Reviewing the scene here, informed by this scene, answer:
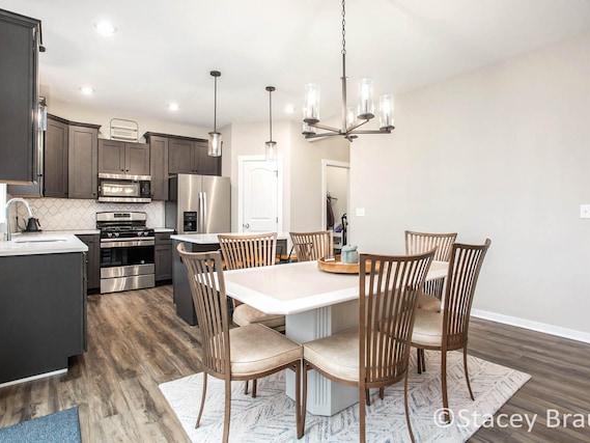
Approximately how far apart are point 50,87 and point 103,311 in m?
2.92

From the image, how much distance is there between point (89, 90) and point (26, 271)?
3.06 metres

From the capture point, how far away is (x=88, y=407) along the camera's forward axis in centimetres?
195

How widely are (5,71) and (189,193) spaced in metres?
3.22

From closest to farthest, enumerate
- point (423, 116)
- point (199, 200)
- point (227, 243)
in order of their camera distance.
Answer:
point (227, 243) < point (423, 116) < point (199, 200)

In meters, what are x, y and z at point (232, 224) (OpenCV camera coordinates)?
(-1.08, 0.05, 5.88)

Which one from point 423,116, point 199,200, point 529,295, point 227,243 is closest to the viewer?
point 227,243

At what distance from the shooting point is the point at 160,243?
5.19 meters

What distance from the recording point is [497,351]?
8.97ft

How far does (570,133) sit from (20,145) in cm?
433

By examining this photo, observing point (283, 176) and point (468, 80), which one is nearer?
point (468, 80)

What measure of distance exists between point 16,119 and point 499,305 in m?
4.41

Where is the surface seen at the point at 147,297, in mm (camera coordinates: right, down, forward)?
(-1994, 1026, 4572)

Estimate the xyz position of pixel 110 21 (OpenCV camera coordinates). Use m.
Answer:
(-1.52, -1.64, 2.77)

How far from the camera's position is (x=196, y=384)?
220cm

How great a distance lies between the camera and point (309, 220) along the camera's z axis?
230 inches

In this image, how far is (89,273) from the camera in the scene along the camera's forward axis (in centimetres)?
465

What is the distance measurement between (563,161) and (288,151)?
3.65 meters

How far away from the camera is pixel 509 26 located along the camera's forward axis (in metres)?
2.78

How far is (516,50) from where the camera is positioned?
3195mm

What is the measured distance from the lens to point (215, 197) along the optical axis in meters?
5.57

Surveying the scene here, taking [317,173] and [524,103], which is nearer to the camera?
[524,103]
